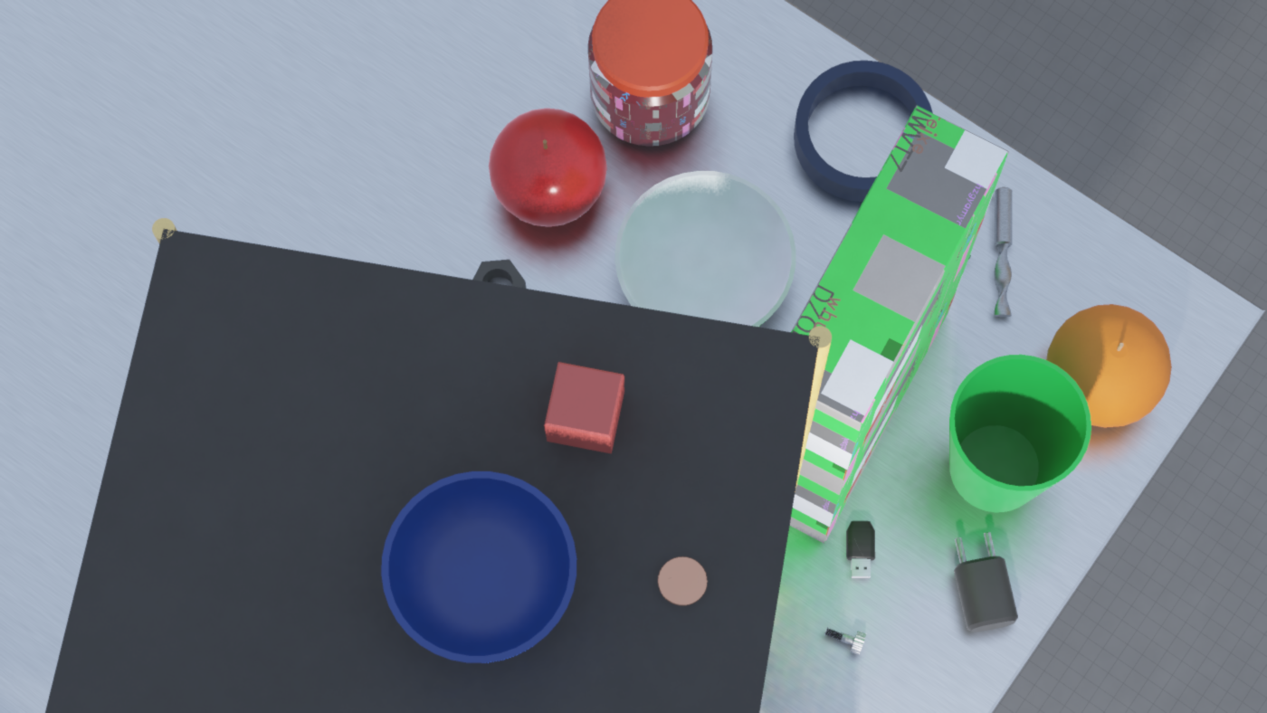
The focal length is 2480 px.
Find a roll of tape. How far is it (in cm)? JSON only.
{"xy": [832, 84], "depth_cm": 167.2}
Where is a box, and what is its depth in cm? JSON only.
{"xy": [889, 300], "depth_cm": 133.6}
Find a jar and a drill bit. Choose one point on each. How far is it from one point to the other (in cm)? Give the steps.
Jar: at (650, 69), depth ~ 159.1 cm
Drill bit: at (1003, 246), depth ~ 164.4 cm
Offset across the image ~ 26.0 cm
Depth offset = 164.4 - 159.1 = 5.3 cm
Total distance = sqrt(offset across the image**2 + depth offset**2) = sqrt(26.0**2 + 5.3**2) = 26.5 cm
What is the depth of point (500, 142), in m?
1.616
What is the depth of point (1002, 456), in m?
1.610
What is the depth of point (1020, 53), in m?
2.460
